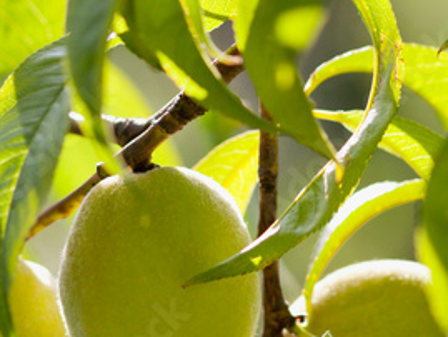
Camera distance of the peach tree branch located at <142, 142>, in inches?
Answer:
19.3
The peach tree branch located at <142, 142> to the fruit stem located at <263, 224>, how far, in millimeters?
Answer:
37
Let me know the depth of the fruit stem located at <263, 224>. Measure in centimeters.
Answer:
49.5
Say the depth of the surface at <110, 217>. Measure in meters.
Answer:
0.482
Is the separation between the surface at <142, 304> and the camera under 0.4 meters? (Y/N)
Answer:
N
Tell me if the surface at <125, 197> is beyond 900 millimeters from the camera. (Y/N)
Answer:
N
